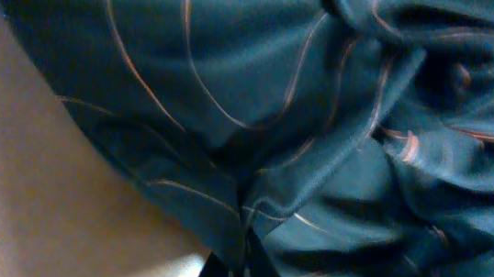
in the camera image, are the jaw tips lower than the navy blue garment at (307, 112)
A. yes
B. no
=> A
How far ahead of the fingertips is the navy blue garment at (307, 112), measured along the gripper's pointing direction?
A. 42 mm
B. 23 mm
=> B
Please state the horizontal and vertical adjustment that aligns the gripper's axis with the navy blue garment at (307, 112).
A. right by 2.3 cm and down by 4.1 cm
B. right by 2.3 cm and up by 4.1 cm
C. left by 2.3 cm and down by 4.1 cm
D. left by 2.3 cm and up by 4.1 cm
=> B
